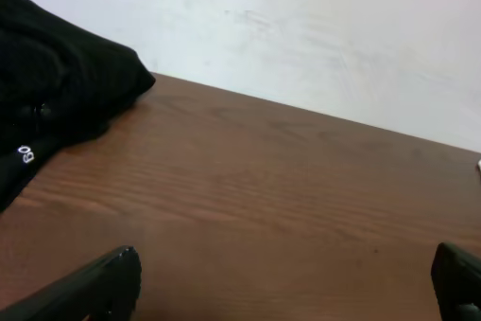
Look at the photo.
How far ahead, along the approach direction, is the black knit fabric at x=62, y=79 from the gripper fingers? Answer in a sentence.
Depth-wise, along the approach, the black knit fabric at x=62, y=79 lies in front of the fingers by 20.6 cm.
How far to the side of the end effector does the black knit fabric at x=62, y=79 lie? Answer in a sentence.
The sideways correction needed to align the end effector with the black knit fabric at x=62, y=79 is 19.8 cm to the left.
